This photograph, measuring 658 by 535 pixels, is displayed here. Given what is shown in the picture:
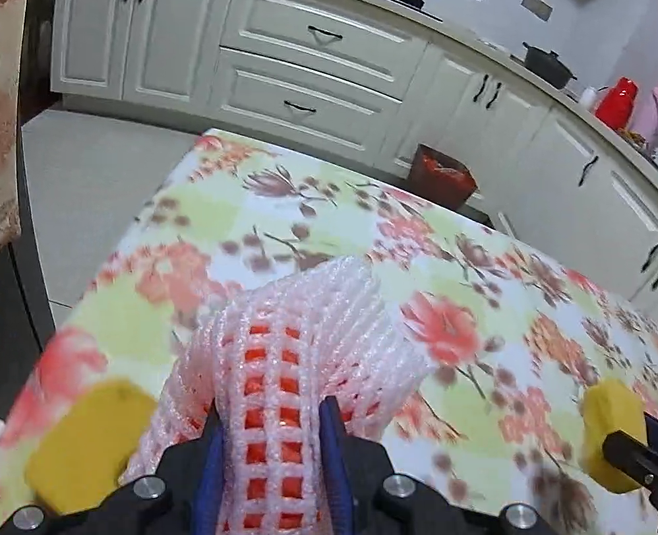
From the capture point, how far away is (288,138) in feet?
5.318

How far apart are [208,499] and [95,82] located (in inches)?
73.12

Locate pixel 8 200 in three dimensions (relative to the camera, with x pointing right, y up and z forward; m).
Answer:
(-0.420, 0.104, 0.414)

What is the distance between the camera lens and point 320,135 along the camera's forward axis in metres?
1.609

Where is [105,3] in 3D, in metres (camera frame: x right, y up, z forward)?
(-0.823, 1.086, 1.182)

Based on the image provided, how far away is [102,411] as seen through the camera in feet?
0.473

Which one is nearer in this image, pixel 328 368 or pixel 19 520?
pixel 19 520

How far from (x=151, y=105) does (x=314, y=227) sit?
59.84 inches

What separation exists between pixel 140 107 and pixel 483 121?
1429 millimetres

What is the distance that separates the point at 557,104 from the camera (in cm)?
142.1

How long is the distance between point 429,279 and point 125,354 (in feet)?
0.822

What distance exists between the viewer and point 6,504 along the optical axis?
4.54 inches

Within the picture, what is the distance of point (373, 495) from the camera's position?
0.075 meters

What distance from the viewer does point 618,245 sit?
1.001m

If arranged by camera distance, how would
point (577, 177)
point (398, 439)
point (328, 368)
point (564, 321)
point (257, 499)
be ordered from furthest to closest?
point (577, 177) → point (564, 321) → point (398, 439) → point (328, 368) → point (257, 499)

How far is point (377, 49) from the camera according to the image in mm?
1372

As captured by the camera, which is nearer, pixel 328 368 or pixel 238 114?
pixel 328 368
